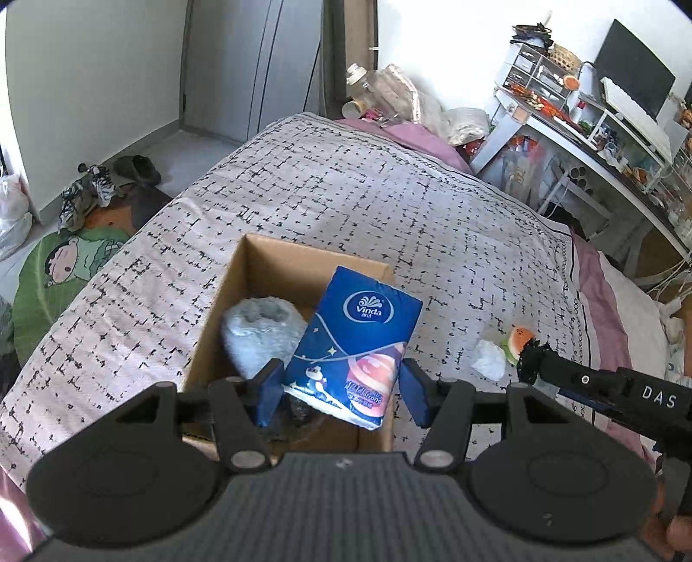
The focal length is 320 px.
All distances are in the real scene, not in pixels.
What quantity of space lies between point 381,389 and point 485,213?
0.59 meters

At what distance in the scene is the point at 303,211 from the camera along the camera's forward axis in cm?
48.9

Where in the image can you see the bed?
[432,208]

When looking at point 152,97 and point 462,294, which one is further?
point 152,97

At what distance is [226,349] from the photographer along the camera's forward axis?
25.2 centimetres

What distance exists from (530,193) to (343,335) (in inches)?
44.33

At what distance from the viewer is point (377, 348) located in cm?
14.3

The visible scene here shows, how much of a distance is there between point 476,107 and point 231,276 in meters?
1.13

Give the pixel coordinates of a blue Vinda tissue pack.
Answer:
(356, 341)

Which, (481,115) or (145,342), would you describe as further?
(481,115)

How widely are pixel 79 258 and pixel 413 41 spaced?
139.3cm

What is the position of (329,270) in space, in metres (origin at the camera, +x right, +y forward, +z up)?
(-0.013, 0.325, 0.018)

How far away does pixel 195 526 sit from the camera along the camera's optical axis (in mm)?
39

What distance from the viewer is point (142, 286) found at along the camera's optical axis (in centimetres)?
33.4

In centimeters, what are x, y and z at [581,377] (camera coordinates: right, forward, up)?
(13.2, 13.7, -4.9)

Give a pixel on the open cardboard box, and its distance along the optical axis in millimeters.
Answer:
[277, 268], 332 millimeters

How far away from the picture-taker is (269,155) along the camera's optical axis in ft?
1.84

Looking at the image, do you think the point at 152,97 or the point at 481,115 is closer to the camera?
the point at 481,115

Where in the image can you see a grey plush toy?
(259, 332)

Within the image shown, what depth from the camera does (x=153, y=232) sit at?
1.248 feet

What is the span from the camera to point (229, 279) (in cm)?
27.9
